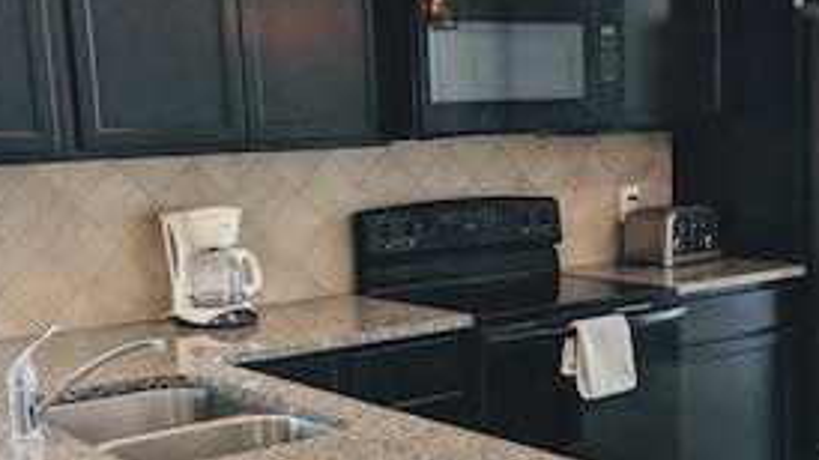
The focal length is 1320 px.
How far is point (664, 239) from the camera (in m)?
4.391
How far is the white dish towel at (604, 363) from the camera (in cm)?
366.6
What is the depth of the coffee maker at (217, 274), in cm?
336.5
